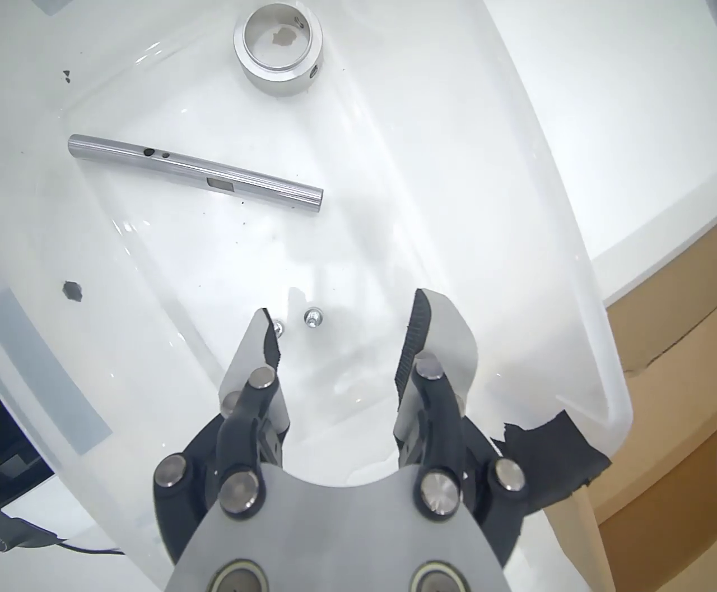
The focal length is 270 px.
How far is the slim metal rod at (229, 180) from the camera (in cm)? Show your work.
Physical span ≈ 15.6 cm
Edges: (68, 141), (321, 202)
Span in the image = √((321 − 68)² + (202 − 141)²) = 260 px
Depth = focal length × physical span / span in the image = 270 × 15.6 / 260 = 16.2 cm
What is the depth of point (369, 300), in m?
0.18
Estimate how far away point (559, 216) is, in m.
0.19
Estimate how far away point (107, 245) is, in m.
0.17
